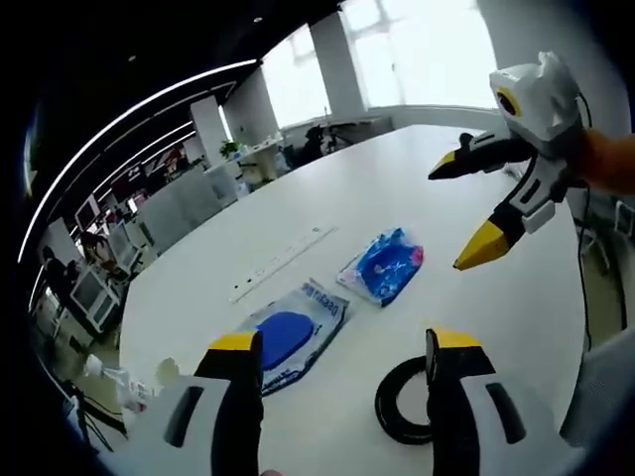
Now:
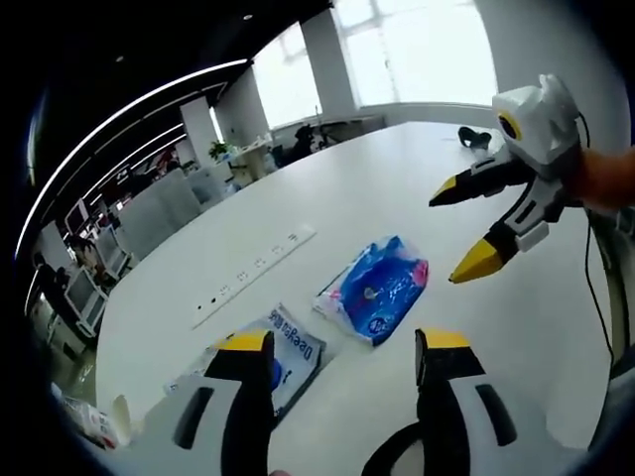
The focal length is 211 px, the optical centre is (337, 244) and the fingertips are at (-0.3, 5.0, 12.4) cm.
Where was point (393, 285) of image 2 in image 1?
[396, 264]
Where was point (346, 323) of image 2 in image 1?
[364, 289]
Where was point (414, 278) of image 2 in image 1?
[412, 259]
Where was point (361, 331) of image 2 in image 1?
[374, 295]
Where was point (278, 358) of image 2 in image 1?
[310, 317]
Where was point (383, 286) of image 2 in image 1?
[389, 264]
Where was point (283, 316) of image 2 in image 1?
[314, 286]
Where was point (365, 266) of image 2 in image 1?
[376, 250]
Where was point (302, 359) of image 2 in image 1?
[330, 316]
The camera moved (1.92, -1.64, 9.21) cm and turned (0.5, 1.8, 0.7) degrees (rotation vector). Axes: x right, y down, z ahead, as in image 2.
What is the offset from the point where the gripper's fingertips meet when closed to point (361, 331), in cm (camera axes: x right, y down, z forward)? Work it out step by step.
Match in image 1: (374, 295)
Lens distortion: too large to triangulate
Depth: about 21.2 cm
Right of the camera: about 2.5 cm
Down from the camera: about 9.3 cm
From the fingertips = (right, down, depth) - fingertips = (2.5, 9.3, 21.2) - (-0.3, 5.0, 12.4) = (2.8, 4.3, 8.8) cm
Between the fingers? no
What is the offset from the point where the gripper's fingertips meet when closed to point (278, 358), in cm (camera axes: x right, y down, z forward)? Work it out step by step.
Match in image 1: (310, 317)
Lens distortion: too large to triangulate
Depth: about 20.8 cm
Right of the camera: about -6.8 cm
Down from the camera: about 13.0 cm
From the fingertips = (right, down, depth) - fingertips = (-6.8, 13.0, 20.8) - (-0.3, 5.0, 12.4) = (-6.5, 8.0, 8.4) cm
Between the fingers? no
